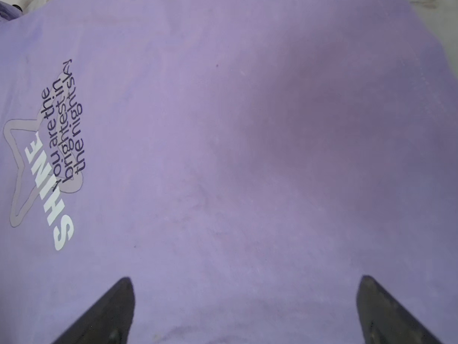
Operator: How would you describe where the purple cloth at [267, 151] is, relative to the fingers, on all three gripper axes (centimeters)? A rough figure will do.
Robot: Shift 2 centimeters to the right, 0 centimeters up and 10 centimeters forward.
